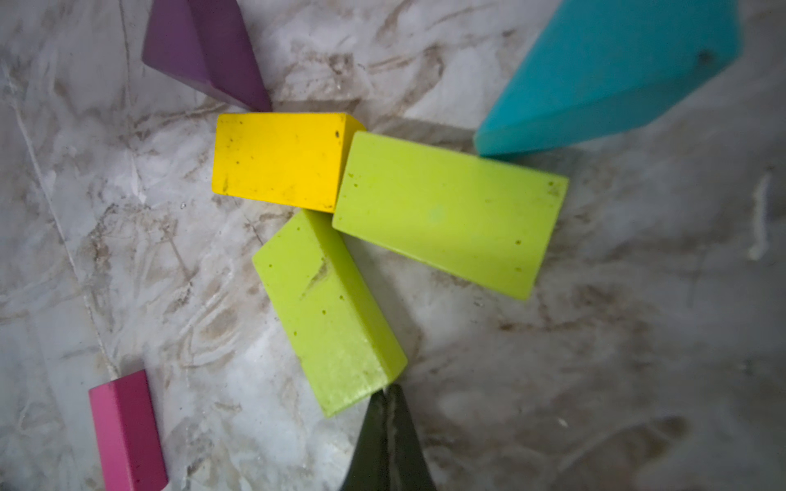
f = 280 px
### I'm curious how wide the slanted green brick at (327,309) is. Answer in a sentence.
The slanted green brick at (327,309) is roughly 3.2 cm across.

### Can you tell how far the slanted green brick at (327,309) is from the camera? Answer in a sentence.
The slanted green brick at (327,309) lies at roughly 8.9 cm from the camera.

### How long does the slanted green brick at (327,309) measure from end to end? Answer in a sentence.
Measured along its longest side, the slanted green brick at (327,309) is about 5.9 cm.

